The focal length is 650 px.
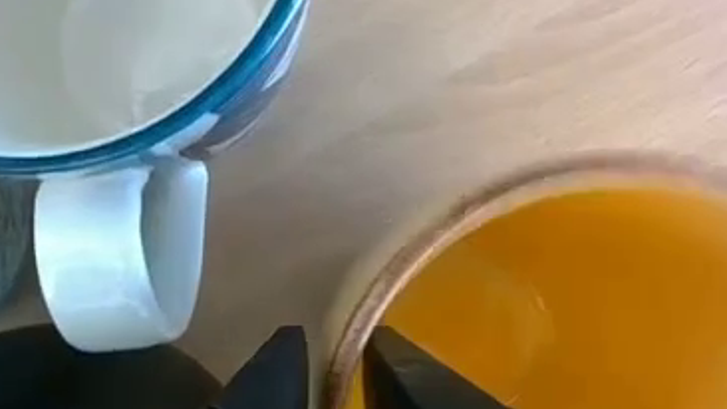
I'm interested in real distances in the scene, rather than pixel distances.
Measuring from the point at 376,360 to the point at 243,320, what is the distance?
0.369ft

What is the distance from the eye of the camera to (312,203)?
7.87 inches

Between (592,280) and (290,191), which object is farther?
(290,191)

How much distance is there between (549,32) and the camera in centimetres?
20.7

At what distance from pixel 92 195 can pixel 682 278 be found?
0.113 meters

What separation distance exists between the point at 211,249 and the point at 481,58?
10.1 cm

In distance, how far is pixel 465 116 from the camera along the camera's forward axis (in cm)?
20.4

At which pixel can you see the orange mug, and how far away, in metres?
[628, 374], 0.155 metres

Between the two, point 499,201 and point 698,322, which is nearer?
point 499,201

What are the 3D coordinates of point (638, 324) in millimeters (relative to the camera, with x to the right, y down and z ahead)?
(61, 27, 151)

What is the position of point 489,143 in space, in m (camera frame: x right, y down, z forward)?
(0.038, -0.018, 0.205)

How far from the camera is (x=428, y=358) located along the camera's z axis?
9.2cm

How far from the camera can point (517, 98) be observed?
206 mm

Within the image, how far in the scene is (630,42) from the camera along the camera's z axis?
209 mm

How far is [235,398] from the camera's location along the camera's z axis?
0.074 m

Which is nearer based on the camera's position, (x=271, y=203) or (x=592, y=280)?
(x=592, y=280)

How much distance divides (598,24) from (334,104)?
0.083 metres

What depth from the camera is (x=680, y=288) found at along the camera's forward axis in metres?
0.137
